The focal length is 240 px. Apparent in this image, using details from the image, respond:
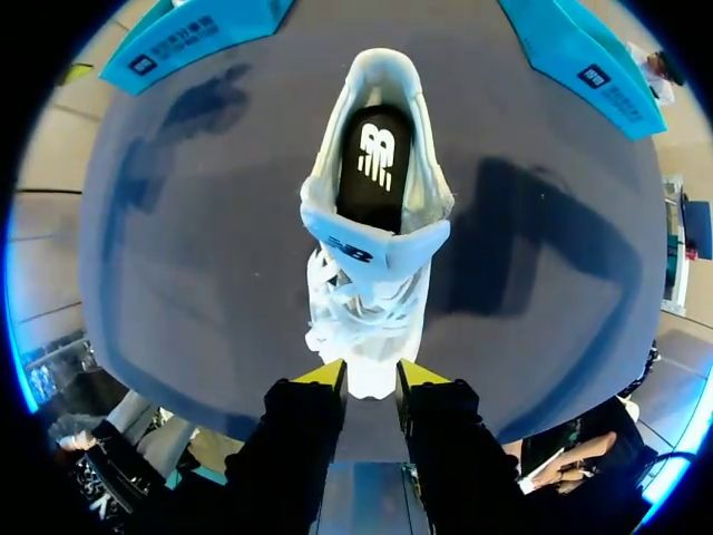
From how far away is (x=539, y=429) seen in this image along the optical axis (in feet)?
0.921

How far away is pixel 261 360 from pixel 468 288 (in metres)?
0.255

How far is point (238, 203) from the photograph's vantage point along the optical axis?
0.730 feet

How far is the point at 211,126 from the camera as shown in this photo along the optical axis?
0.674 feet

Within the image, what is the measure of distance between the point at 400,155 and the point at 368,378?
0.628 feet

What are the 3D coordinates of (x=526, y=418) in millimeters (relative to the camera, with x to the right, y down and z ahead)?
(258, 242, 273)

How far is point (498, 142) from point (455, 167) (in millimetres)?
76

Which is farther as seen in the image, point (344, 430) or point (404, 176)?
point (344, 430)

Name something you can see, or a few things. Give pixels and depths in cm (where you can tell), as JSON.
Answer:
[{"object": "table", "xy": [199, 279], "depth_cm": 23.2}, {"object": "shoebox", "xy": [559, 48]}, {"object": "white shoe", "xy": [374, 292]}]

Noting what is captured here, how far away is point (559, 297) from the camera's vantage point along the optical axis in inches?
9.76

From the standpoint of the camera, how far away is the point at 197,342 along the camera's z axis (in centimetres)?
24.3

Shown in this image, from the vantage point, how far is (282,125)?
8.34 inches

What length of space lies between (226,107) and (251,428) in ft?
1.485

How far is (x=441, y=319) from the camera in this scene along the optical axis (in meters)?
0.245

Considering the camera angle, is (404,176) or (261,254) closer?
(404,176)

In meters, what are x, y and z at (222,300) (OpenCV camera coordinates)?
(-0.177, 0.031, 0.236)

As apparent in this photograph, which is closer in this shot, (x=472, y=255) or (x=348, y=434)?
(x=472, y=255)

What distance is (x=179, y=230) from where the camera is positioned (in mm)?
223
